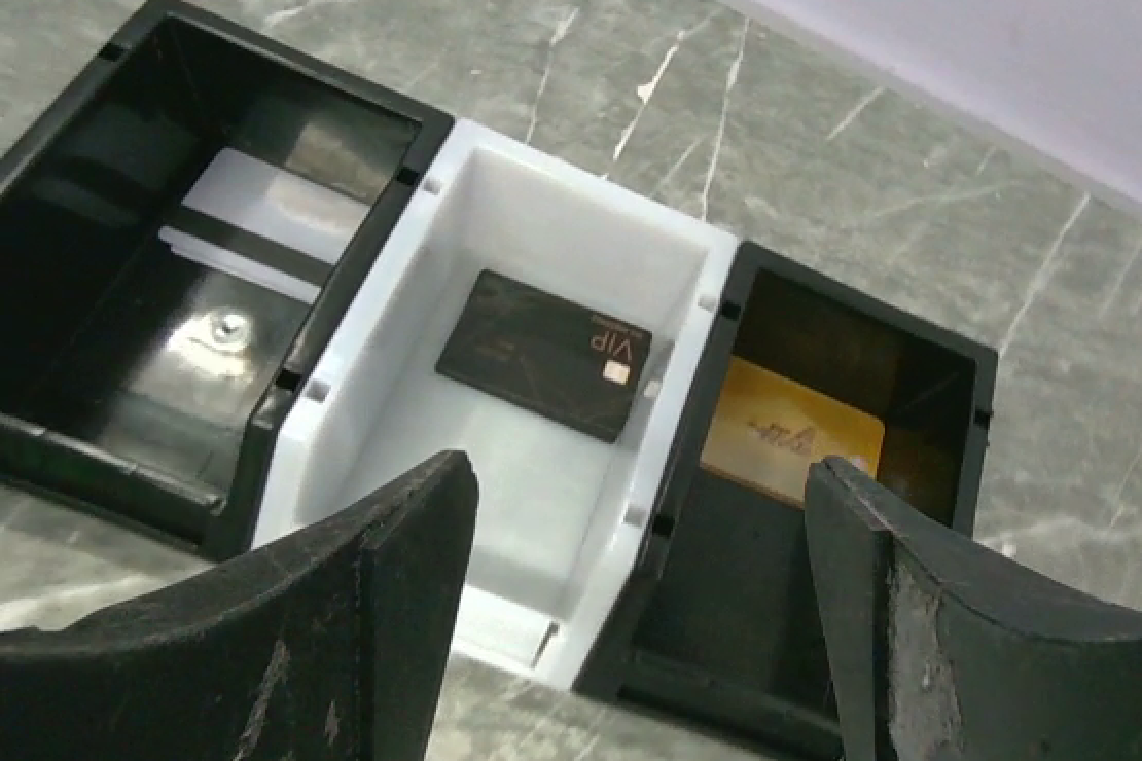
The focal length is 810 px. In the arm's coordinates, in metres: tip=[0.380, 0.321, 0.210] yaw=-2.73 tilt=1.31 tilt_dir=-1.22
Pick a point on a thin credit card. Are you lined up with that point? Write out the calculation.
Thin credit card: at (523, 344)
Going straight down, the gripper lands at: (557, 603)
Error right in the picture ≈ -0.020 m
Error up in the picture ≈ 0.116 m
Picture right, in the arm's axes = (cos(yaw), sin(yaw)) = (cos(-2.73), sin(-2.73)) = (-0.916, -0.400)
Picture up, in the arm's axes = (-sin(yaw), cos(yaw)) = (0.400, -0.916)
Move = error right × picture right + error up × picture up = -0.020 × (-0.916, -0.400) + 0.116 × (0.400, -0.916) = (0.065, -0.098) m
Target = tip + move = (0.380, 0.321) + (0.065, -0.098) = (0.445, 0.223) m
Distance to move = √(0.065² + (-0.098)²) = 0.118 m
Lined up (within 0.02 m)? 0.118 ≥ 0.02, so no
